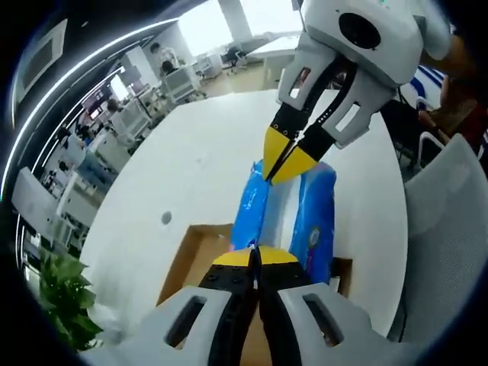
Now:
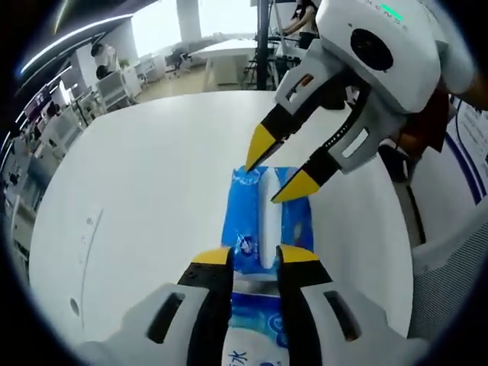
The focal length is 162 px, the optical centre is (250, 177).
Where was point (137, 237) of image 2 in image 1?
[242, 162]
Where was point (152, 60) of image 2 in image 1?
[208, 59]
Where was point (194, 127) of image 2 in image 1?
[271, 111]
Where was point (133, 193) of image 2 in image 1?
[236, 143]
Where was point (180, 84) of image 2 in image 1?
[237, 80]
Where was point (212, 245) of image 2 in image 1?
hidden
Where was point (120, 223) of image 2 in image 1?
[228, 157]
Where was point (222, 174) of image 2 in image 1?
hidden
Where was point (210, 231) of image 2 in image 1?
hidden
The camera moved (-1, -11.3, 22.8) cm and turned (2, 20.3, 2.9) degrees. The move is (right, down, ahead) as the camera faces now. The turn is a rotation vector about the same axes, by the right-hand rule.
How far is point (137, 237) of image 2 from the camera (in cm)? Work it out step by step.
Same point in image 1: (242, 162)
Lens distortion: too large to triangulate
Depth ≈ 18.8 cm
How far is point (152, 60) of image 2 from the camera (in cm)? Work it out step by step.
Same point in image 1: (208, 59)
Lens distortion: too large to triangulate
Depth ≈ 257.1 cm
